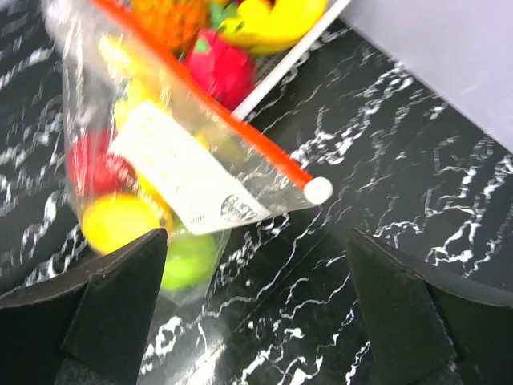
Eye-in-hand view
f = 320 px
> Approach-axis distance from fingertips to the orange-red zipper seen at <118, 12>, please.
16.9cm
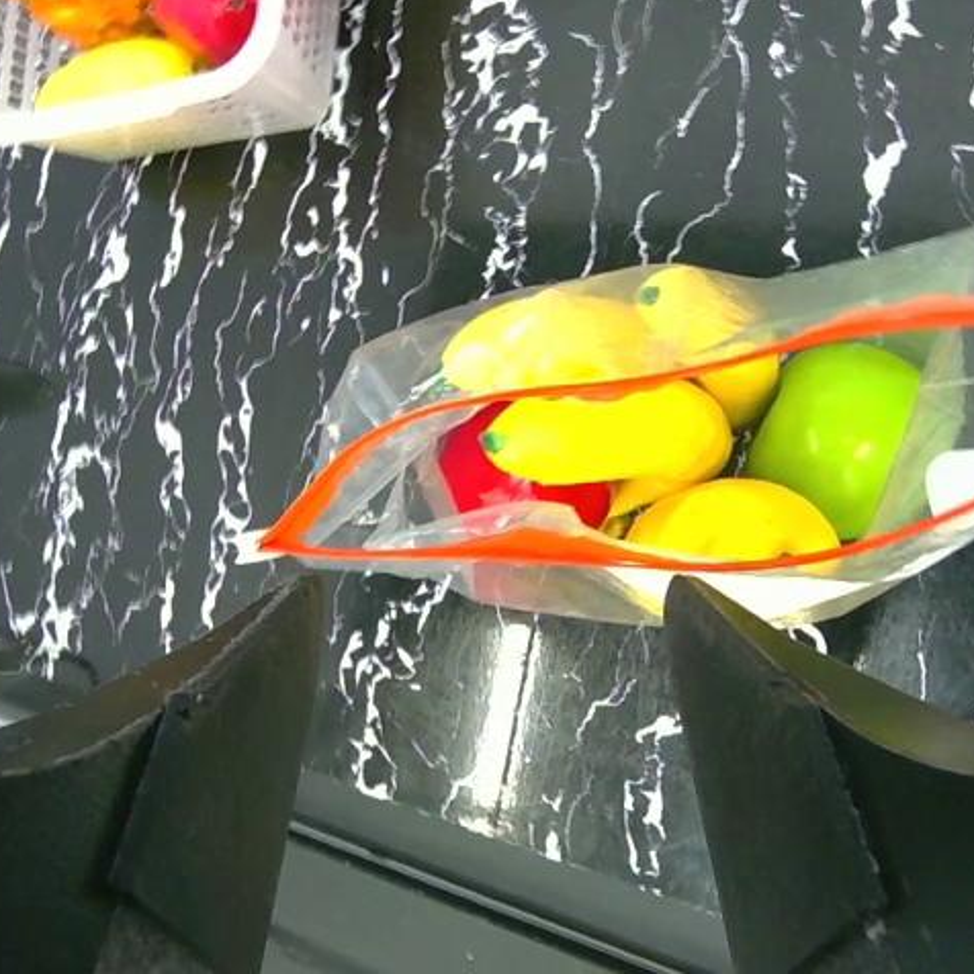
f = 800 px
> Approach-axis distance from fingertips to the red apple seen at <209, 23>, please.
39.6cm
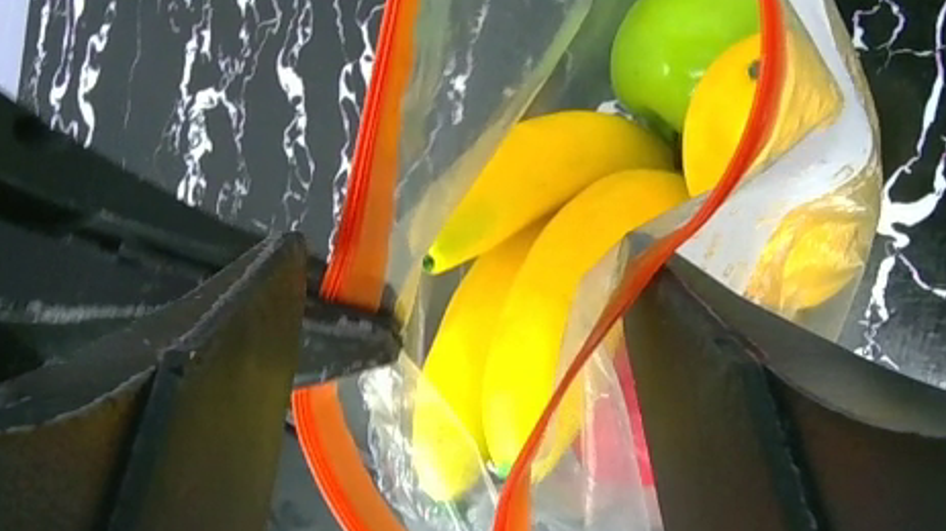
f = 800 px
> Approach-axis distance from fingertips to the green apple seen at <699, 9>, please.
14.4cm
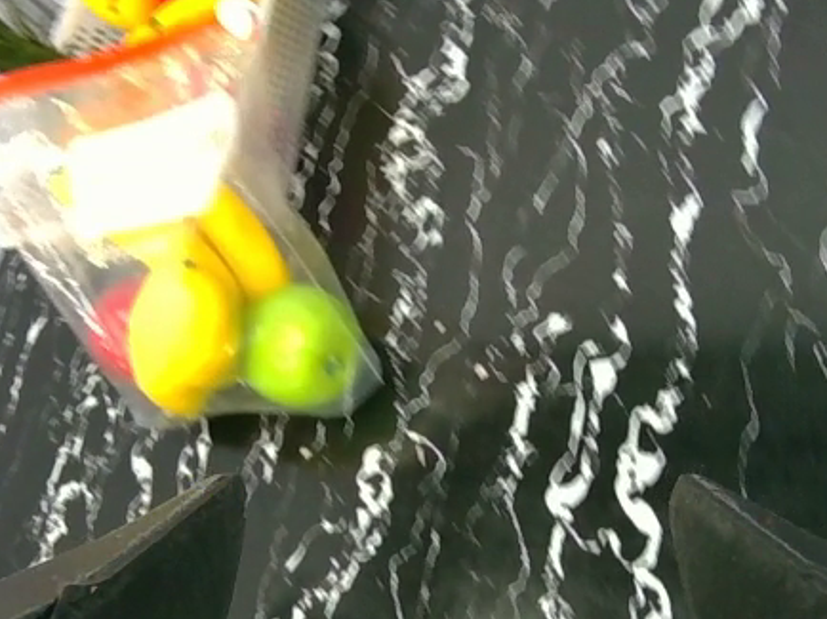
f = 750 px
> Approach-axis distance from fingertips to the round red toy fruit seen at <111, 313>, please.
26.8cm
